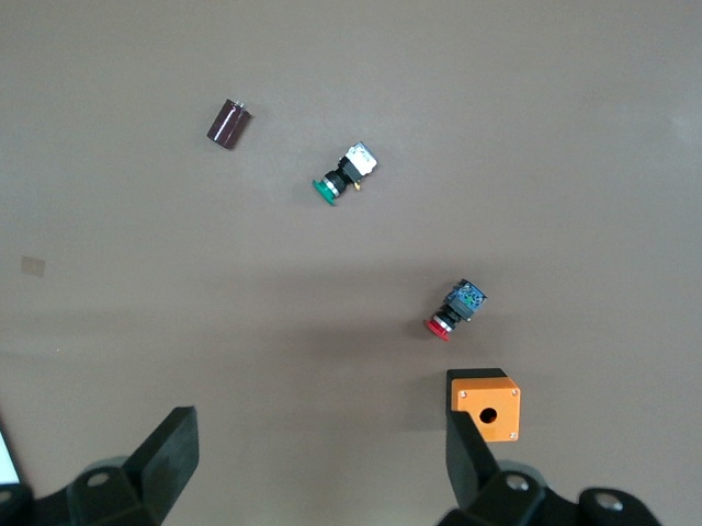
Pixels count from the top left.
The range from the camera to pixel <459, 356> is 0.575 m.
Along the camera's viewing axis, pixel <331, 67> is 0.511 m out.
The real-world distance between pixel <682, 446> and pixel <113, 389> is approximately 0.804 m.
Along the camera's viewing axis, pixel <360, 218> is 0.543 m out.
Taking depth into account, pixel <360, 218> and pixel <621, 487> are 0.543 m apart.
